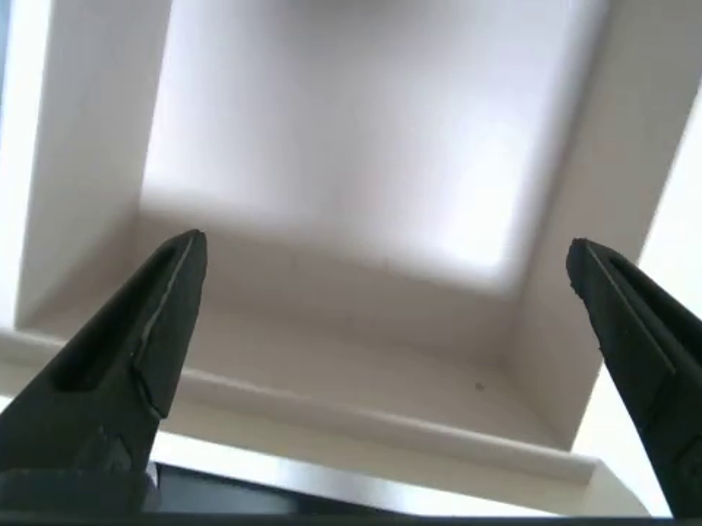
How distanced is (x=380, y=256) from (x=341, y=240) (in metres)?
0.035

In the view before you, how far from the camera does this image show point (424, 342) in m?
0.407

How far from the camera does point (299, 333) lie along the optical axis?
0.383 metres

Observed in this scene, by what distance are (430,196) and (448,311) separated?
0.099 m

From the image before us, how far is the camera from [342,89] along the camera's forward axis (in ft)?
1.184

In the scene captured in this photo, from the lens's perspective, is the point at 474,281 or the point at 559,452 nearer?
the point at 559,452

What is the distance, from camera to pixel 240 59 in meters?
0.351

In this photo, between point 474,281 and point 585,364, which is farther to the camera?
point 474,281

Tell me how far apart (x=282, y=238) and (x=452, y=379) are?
172 mm

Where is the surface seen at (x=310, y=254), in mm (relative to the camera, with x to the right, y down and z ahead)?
(-33, -7, 391)

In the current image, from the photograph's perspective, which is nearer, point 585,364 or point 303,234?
point 585,364

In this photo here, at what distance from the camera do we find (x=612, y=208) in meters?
0.288

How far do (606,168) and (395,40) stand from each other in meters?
0.174

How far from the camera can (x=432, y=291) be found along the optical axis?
0.400m

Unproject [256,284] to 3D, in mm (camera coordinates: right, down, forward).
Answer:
(-78, 17, 396)

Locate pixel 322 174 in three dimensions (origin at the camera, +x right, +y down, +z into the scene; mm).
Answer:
(-22, -70, 376)

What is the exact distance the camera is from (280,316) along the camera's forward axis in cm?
40.1

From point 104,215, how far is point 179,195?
0.210ft

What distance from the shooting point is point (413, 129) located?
36.8 centimetres

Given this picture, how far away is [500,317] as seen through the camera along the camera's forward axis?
401mm

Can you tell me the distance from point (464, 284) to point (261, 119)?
21.0 centimetres
